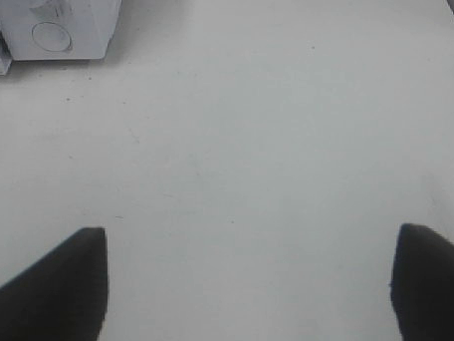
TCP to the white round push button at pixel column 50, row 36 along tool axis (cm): 40
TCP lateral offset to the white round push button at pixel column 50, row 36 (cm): 19 to the left
